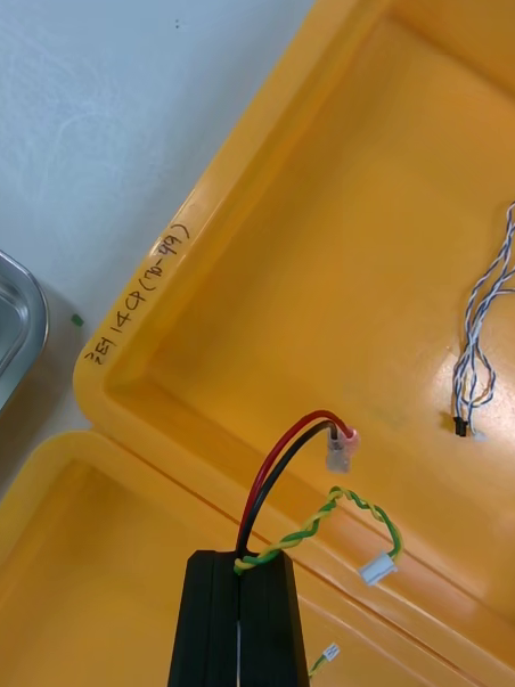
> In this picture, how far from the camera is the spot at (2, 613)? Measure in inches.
11.0 in
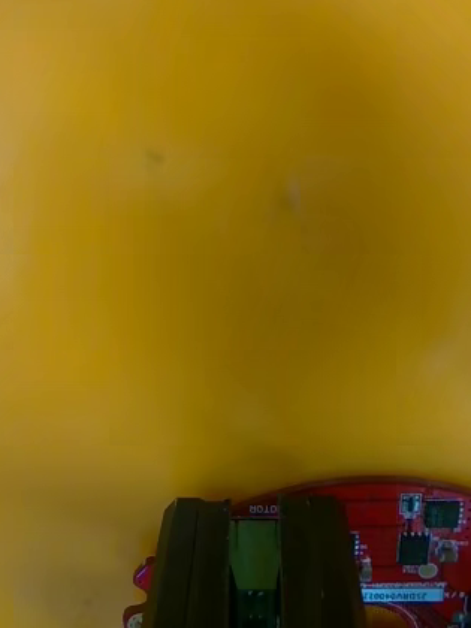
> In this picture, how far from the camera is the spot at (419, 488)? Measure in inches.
4.1 in
